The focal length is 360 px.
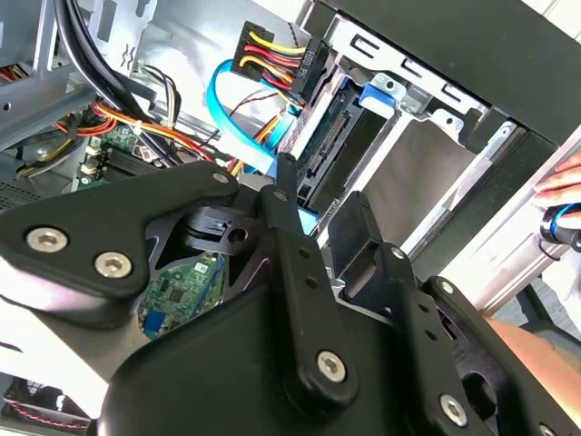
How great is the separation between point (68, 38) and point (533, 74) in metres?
0.220

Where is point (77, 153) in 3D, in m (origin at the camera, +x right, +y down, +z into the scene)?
(-0.203, -0.060, 0.341)

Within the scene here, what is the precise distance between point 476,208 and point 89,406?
182 mm

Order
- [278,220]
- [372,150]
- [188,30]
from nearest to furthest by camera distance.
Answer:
1. [278,220]
2. [372,150]
3. [188,30]

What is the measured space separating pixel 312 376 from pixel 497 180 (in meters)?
0.156

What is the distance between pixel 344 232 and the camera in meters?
0.146

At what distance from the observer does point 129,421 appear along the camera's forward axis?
0.051 meters

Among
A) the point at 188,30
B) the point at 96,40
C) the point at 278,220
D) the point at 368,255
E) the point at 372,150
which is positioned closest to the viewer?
the point at 278,220

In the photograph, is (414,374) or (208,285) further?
(208,285)

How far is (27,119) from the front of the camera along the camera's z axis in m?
0.215

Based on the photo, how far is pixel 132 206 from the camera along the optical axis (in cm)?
8.2

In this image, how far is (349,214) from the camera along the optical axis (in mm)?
149

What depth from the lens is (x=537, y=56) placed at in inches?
5.71

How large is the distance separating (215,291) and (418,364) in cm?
35.4

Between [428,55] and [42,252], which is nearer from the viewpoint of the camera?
[42,252]

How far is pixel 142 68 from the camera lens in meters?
0.274

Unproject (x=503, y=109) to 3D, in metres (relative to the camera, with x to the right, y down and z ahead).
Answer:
(0.094, -0.047, 0.156)

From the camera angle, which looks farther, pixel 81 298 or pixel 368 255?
pixel 368 255

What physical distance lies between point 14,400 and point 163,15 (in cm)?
34.5

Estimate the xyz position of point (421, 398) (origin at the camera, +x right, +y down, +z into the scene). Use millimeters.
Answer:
(26, 36, 69)

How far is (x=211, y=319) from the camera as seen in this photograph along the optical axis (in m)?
0.072

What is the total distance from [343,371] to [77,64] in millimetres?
212

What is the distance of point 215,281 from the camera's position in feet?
1.342
